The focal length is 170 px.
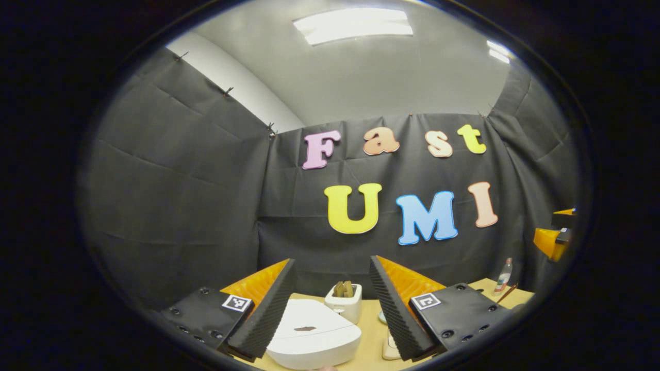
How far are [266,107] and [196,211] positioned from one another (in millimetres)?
2197

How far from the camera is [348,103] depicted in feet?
8.168

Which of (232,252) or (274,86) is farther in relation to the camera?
(274,86)

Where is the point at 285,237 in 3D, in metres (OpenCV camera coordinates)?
(-0.298, 0.375, 1.016)

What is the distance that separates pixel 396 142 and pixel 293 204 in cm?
84.3

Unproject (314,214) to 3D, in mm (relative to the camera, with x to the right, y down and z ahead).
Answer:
(-98, 190, 1012)

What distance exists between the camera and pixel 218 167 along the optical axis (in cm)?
88.3

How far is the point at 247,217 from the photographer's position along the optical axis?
107.1 centimetres

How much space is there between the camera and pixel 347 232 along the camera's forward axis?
890mm

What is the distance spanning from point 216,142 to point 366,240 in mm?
1168

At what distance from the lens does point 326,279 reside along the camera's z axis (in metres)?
0.828

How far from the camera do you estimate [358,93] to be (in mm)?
2220

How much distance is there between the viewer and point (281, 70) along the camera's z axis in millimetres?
1869

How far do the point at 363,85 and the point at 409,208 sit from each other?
226.3 cm

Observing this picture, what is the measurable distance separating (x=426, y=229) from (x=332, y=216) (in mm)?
547

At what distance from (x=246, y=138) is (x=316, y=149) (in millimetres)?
587

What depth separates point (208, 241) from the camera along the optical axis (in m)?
0.709

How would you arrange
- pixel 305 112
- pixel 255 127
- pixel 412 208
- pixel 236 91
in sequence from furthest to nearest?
pixel 305 112
pixel 236 91
pixel 255 127
pixel 412 208

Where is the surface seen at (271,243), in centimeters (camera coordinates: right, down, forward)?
(-40.9, 44.6, 102.9)

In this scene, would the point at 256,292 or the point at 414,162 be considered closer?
the point at 256,292

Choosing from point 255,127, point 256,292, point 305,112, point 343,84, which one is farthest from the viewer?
point 305,112

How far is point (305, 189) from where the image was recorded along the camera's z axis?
1.113m

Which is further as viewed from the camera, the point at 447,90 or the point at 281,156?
the point at 447,90
